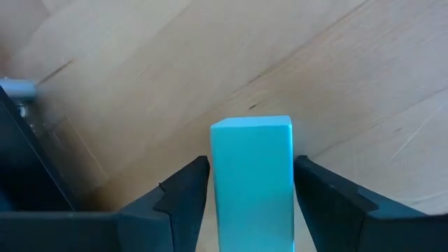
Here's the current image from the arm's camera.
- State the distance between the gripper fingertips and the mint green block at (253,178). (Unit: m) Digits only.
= 0.023
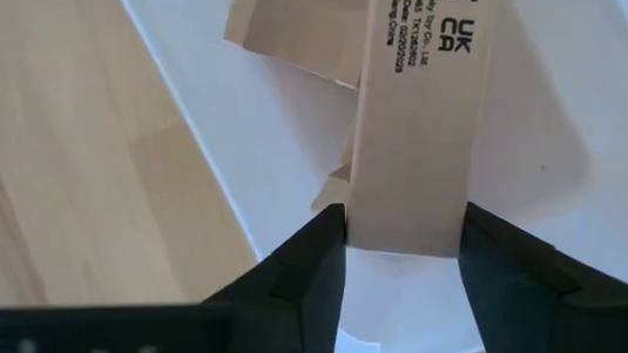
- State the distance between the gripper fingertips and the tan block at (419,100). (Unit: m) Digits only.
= 0.038
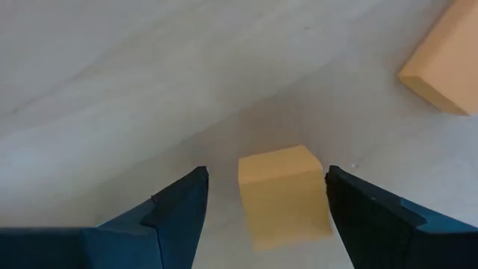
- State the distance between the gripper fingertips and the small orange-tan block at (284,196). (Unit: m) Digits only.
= 0.019
